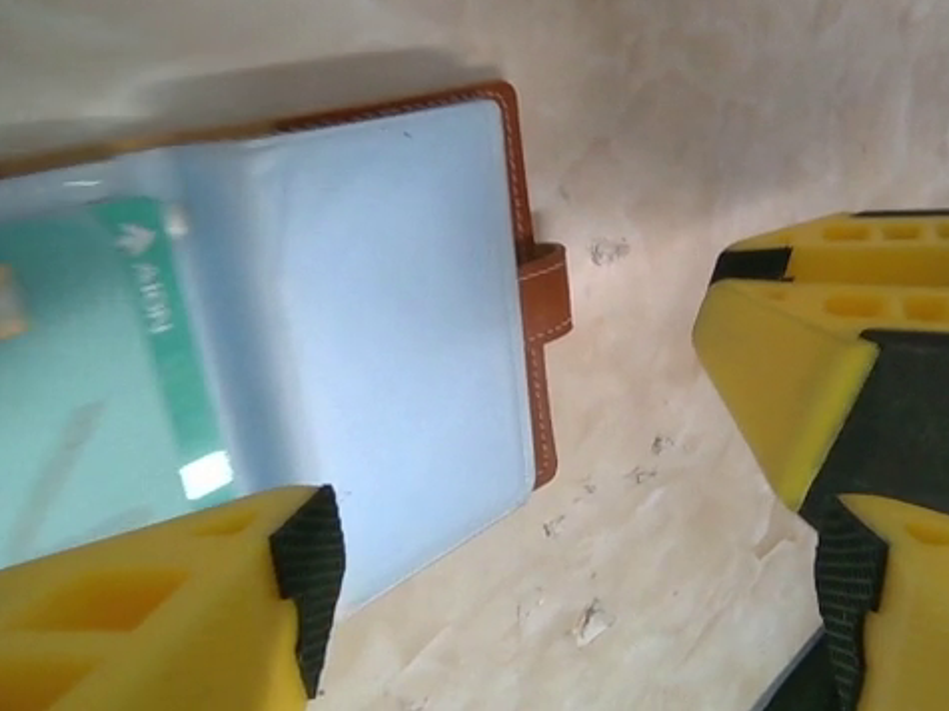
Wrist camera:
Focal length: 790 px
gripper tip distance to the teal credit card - 8.2 cm
